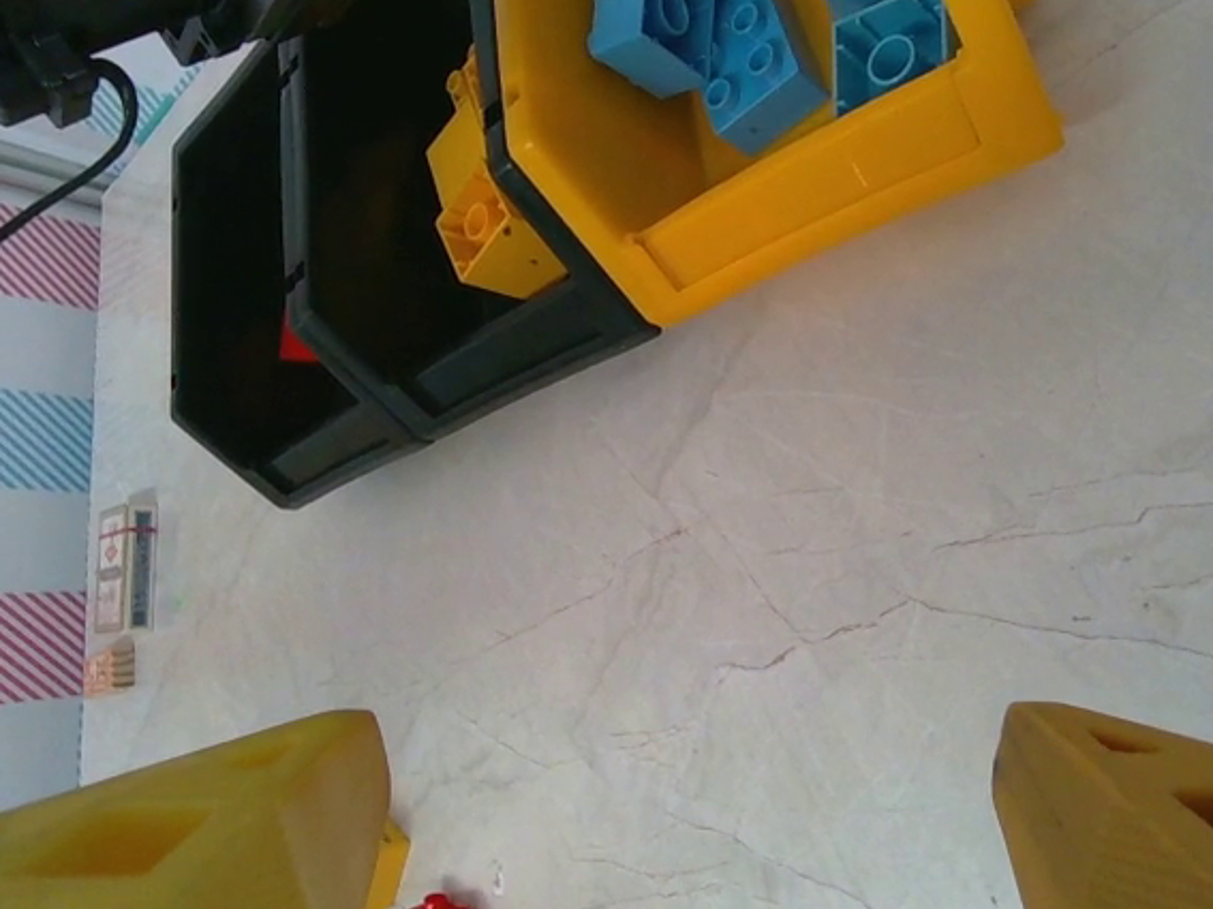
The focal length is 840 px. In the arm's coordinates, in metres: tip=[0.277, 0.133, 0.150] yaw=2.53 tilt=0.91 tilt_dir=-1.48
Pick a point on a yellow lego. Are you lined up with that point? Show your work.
Yellow lego: at (484, 210)
Where the gripper would land if lowered straight down: (1061, 666)
Error right in the picture ≈ -0.165 m
Error up in the picture ≈ 0.152 m
Picture right, in the arm's axes = (cos(yaw), sin(yaw)) = (cos(2.53), sin(2.53)) = (-0.819, 0.574)
Picture up, in the arm's axes = (-sin(yaw), cos(yaw)) = (-0.574, -0.819)
Move = error right * picture right + error up * picture up = -0.165 * (-0.819, 0.574) + 0.152 * (-0.574, -0.819) = (0.048, -0.219) m
Target = tip + move = (0.277, 0.133) + (0.048, -0.219) = (0.325, -0.086) m
Length of the move = sqrt(0.048^2 + (-0.219)^2) = 0.224 m
Lined up (within 0.02 m)? 0.224 >= 0.02, so no
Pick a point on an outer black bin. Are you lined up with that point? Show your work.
Outer black bin: at (257, 445)
Where the gripper would land if lowered straight down: (1061, 666)
Error right in the picture ≈ -0.334 m
Error up in the picture ≈ 0.088 m
Picture right, in the arm's axes = (cos(yaw), sin(yaw)) = (cos(2.53), sin(2.53)) = (-0.819, 0.574)
Picture up, in the arm's axes = (-sin(yaw), cos(yaw)) = (-0.574, -0.819)
Move = error right * picture right + error up * picture up = -0.334 * (-0.819, 0.574) + 0.088 * (-0.574, -0.819) = (0.223, -0.264) m
Target = tip + move = (0.277, 0.133) + (0.223, -0.264) = (0.500, -0.131) m
Length of the move = sqrt(0.223^2 + (-0.264)^2) = 0.346 m
Lined up (within 0.02 m)? 0.346 >= 0.02, so no
